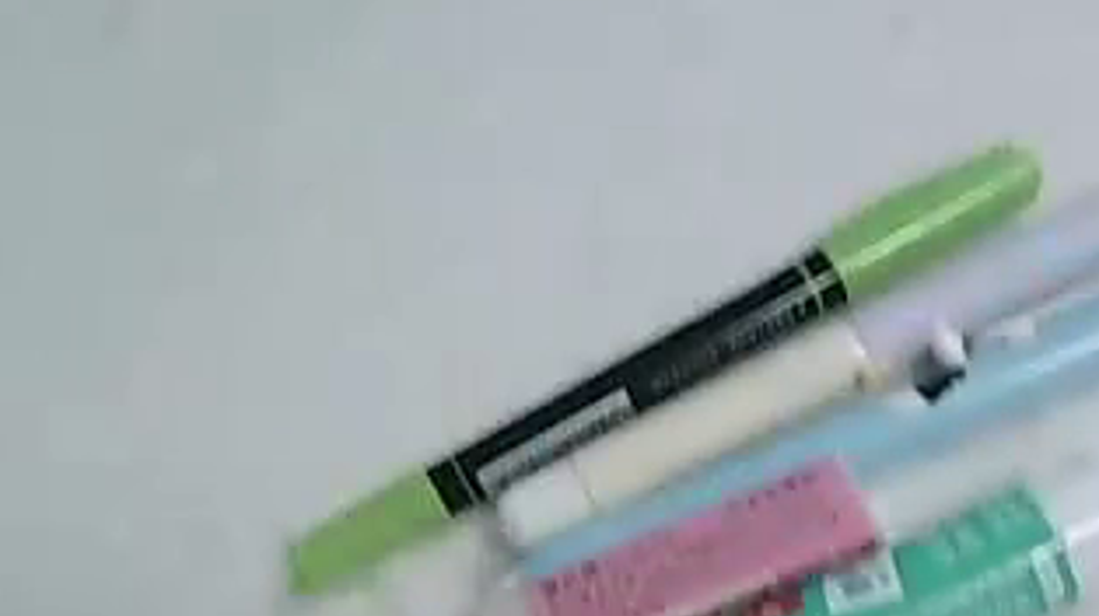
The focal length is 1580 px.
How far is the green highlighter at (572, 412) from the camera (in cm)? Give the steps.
Physical size: about 14.2 cm
Edge pixels: (288, 567), (1035, 161)
Size in pixels = sqrt((1035 - 288)^2 + (567 - 161)^2) = 850 px
Distance = focal length * physical size / size in pixels = 1580 * 14.2 / 850 = 26.4 cm
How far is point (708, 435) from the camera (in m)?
0.256
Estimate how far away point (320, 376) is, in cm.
28.3
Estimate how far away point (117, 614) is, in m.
0.260
